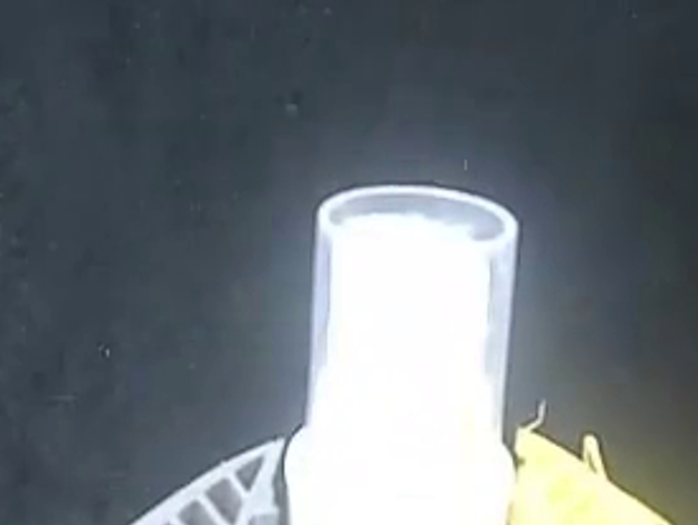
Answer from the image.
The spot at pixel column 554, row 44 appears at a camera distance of 26.4 cm.
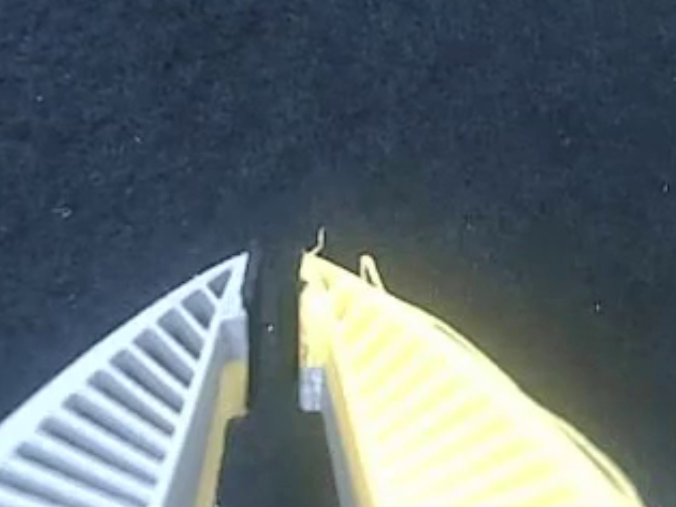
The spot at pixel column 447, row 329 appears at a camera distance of 19.8 cm.
